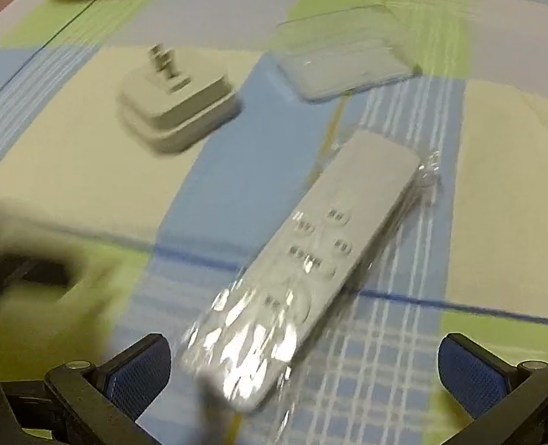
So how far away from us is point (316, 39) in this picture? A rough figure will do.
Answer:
about 33 centimeters
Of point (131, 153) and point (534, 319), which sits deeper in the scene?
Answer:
point (131, 153)
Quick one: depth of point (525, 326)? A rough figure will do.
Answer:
about 18 centimeters
